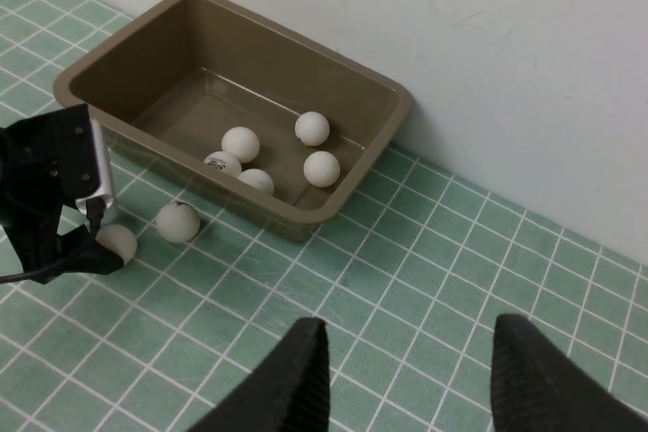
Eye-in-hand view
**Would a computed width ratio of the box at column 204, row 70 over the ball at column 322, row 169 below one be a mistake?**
yes

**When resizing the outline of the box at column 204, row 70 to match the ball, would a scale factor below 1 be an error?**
no

